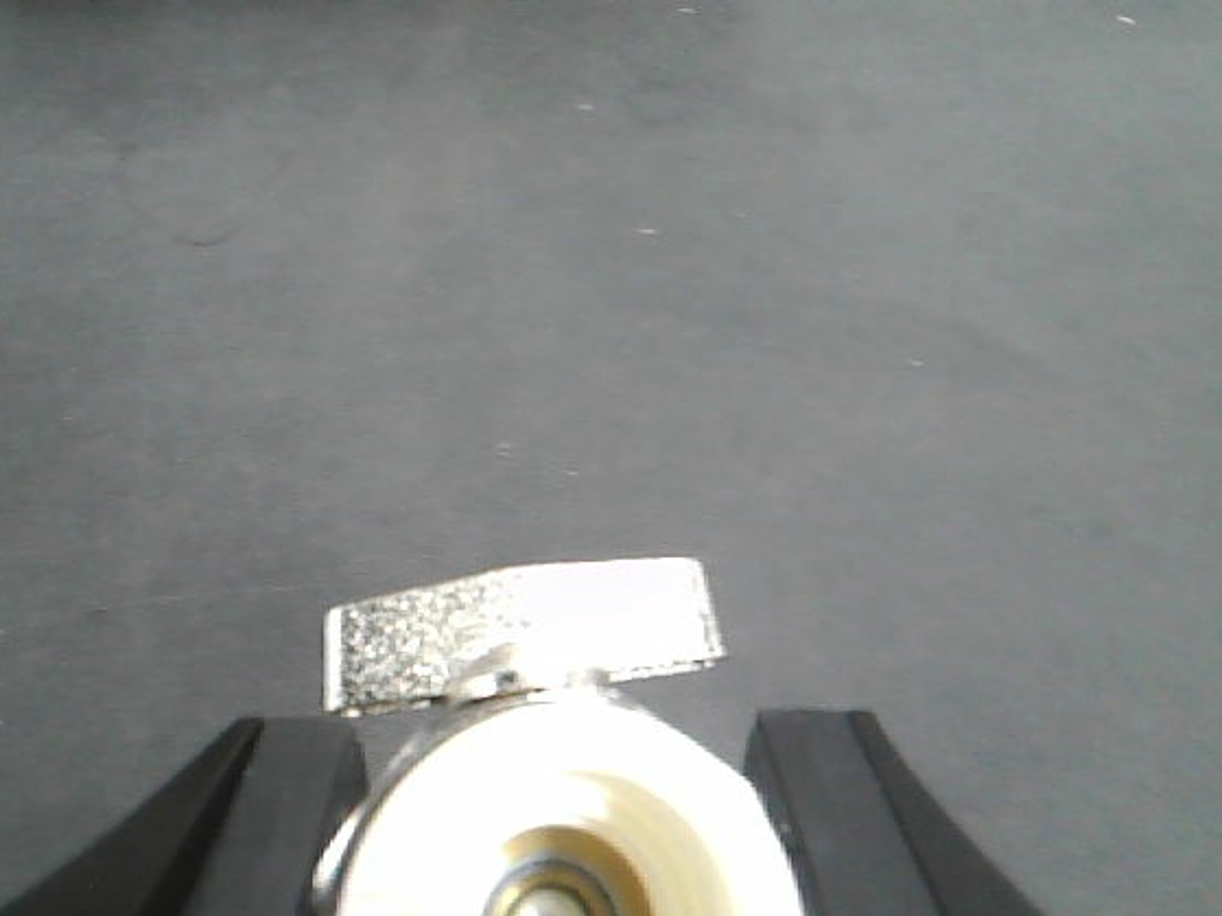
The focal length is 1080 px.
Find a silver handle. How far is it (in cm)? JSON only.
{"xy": [521, 630], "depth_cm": 12.9}
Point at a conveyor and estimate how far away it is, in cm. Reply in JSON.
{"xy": [562, 329], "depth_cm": 61.0}
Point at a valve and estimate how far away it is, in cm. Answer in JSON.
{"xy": [562, 877], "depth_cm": 10.7}
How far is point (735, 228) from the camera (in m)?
0.658
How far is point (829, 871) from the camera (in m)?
0.093
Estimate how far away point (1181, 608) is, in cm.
52.2
